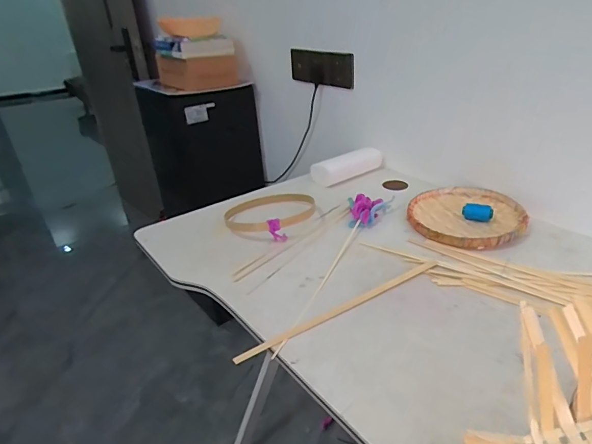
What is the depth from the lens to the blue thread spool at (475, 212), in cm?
76.0
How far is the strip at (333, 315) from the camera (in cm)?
56.0
